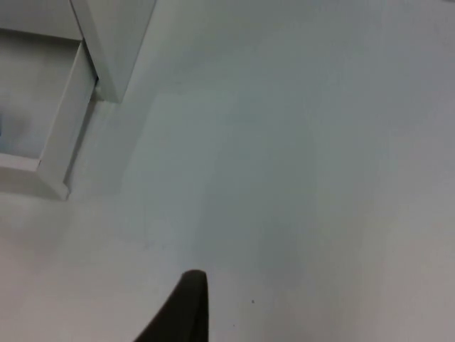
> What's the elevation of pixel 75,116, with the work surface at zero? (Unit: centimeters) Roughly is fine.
5
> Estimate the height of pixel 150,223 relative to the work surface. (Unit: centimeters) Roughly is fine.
0
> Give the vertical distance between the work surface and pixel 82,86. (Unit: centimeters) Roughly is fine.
6
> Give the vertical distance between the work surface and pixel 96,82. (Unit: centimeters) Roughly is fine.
3
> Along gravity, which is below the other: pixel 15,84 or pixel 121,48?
pixel 15,84
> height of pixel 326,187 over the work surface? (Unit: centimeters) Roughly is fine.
0
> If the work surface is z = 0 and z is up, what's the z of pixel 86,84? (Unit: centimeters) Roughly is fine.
5
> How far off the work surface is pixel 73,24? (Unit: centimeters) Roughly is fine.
12
